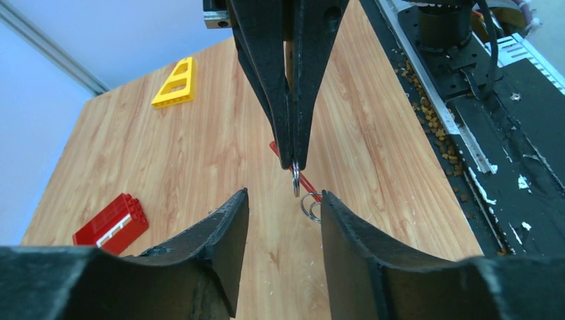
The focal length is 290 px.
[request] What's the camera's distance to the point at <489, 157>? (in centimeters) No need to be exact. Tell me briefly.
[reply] The point at <489, 157> lies at roughly 30 centimeters from the camera.
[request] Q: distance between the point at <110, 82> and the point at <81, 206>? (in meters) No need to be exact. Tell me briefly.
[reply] From the point at <110, 82> to the point at <81, 206> it is 0.41 meters.
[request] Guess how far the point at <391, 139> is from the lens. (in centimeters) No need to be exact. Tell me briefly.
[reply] From where the picture was taken, the point at <391, 139> is about 36 centimeters away.
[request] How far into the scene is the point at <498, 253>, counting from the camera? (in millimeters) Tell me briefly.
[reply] In camera coordinates, the point at <498, 253> has a depth of 268 millimeters.
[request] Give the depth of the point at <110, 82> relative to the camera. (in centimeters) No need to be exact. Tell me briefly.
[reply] The camera sees the point at <110, 82> at a depth of 78 centimeters.
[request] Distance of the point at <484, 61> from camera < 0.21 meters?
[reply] Nope
